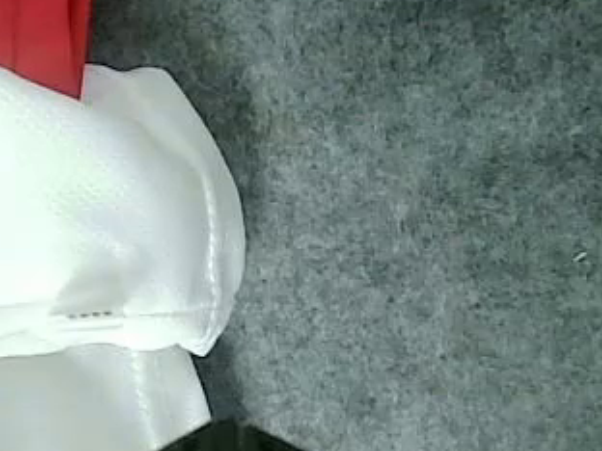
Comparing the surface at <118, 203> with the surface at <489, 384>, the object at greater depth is the surface at <489, 384>.
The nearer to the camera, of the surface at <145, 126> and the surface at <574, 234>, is the surface at <145, 126>.
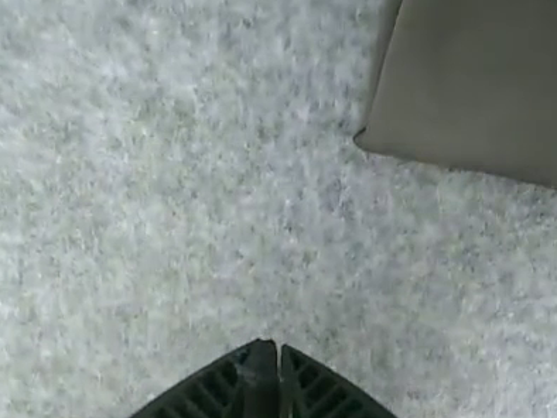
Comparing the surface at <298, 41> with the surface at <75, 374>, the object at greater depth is the surface at <75, 374>.
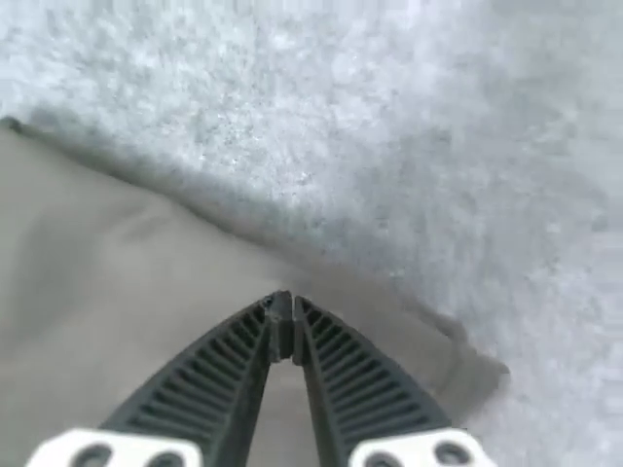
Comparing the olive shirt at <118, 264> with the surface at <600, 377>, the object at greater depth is the surface at <600, 377>.
